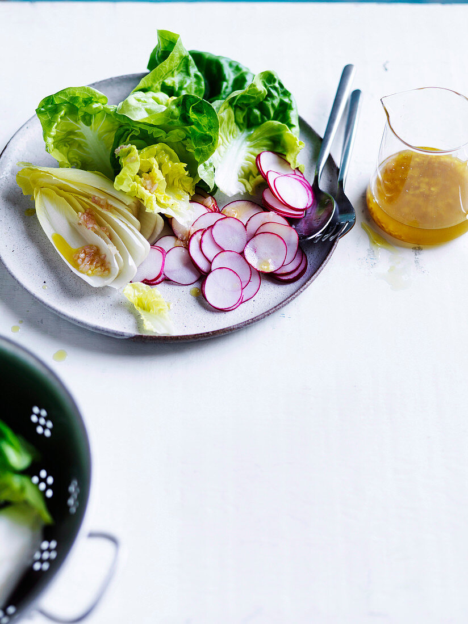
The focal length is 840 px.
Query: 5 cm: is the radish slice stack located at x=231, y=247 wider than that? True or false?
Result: True.
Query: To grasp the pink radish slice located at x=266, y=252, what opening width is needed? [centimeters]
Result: 3.7
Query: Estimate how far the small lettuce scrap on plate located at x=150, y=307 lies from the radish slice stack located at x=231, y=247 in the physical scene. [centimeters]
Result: 9.3
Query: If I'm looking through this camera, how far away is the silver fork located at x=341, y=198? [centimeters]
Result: 74.6
